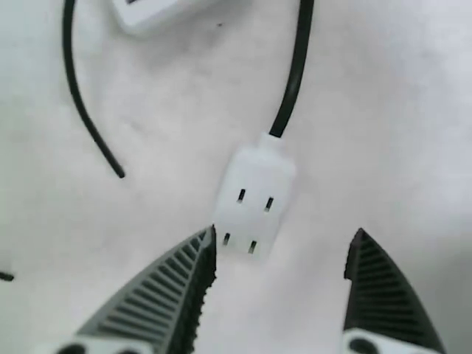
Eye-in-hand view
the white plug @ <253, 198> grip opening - 3.4 cm
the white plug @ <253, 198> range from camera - 16.3 cm
